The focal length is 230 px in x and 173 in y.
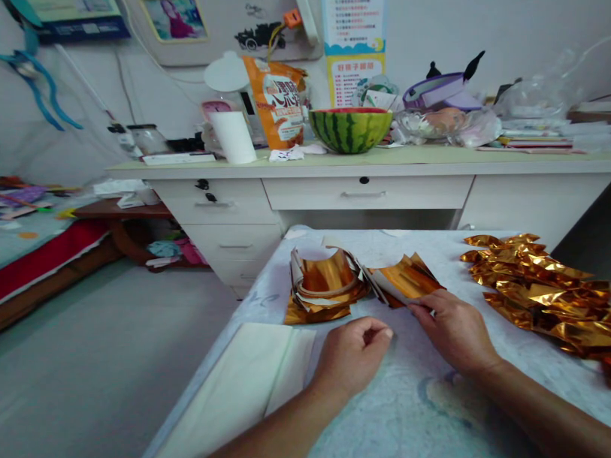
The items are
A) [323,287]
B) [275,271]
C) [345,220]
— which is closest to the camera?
[323,287]

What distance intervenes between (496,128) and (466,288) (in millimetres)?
549

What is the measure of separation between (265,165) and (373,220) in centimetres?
61.2

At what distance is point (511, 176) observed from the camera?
44.8 centimetres

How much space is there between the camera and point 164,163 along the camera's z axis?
63.7 centimetres

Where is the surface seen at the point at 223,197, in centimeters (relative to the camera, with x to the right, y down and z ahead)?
(-20.6, -10.8, 66.4)

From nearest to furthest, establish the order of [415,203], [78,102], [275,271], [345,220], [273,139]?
[275,271], [415,203], [273,139], [345,220], [78,102]

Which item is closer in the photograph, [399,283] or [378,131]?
[399,283]

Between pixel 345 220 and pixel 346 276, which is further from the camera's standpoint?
pixel 345 220

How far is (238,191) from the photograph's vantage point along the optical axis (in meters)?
0.64

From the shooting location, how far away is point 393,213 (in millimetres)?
1012

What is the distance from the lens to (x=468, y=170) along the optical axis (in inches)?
18.36

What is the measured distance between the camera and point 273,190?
24.51 inches

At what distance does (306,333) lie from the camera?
1.135ft

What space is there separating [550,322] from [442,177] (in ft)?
1.33

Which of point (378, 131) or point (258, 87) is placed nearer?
point (378, 131)

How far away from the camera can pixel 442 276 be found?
1.342ft

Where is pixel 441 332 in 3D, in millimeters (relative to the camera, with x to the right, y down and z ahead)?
(156, 160, 241)

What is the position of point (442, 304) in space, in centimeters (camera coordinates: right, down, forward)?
(16.7, 12.2, 25.5)

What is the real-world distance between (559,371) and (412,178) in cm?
49.0

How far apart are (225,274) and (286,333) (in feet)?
2.25

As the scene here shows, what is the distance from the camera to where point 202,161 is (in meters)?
0.64

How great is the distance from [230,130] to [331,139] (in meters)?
0.22
